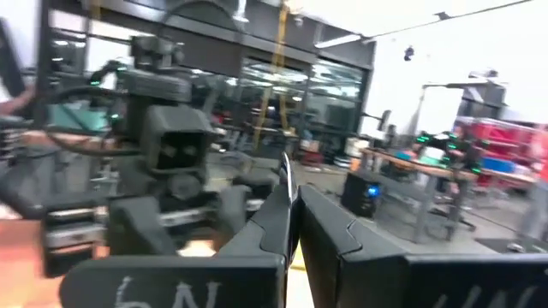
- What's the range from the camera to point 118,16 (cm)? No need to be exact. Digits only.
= 399
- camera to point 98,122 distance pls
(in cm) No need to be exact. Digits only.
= 165
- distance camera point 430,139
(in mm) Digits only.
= 3418
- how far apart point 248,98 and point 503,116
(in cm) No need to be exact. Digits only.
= 470
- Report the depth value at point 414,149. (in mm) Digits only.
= 3499
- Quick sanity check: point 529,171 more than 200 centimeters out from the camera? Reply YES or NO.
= YES
